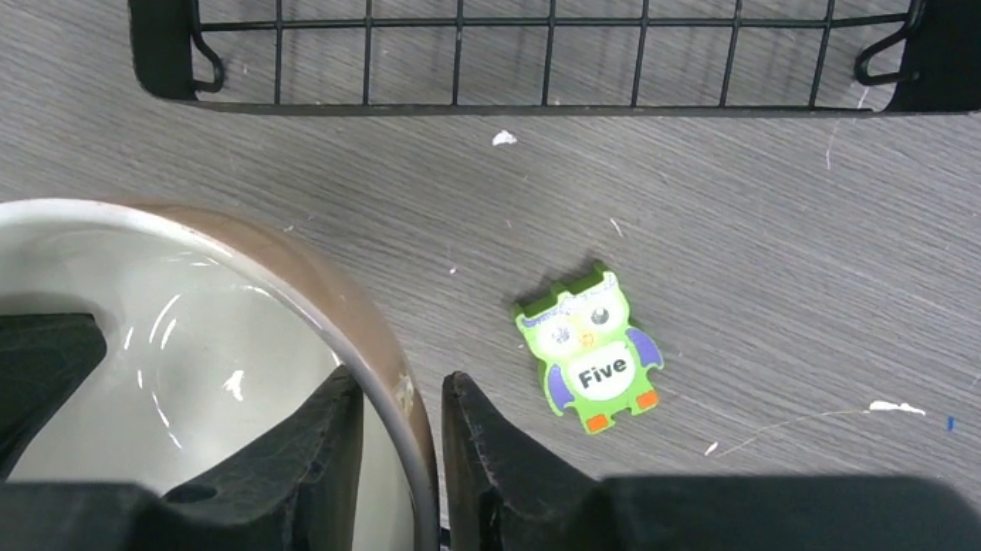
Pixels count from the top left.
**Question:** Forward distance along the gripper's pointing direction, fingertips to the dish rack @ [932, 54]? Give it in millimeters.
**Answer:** Approx. 132 mm.

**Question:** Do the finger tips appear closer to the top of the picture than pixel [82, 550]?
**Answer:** Yes.

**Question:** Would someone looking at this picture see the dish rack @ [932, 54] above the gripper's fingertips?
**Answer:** Yes.

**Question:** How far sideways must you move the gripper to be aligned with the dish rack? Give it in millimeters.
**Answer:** 194 mm to the right.

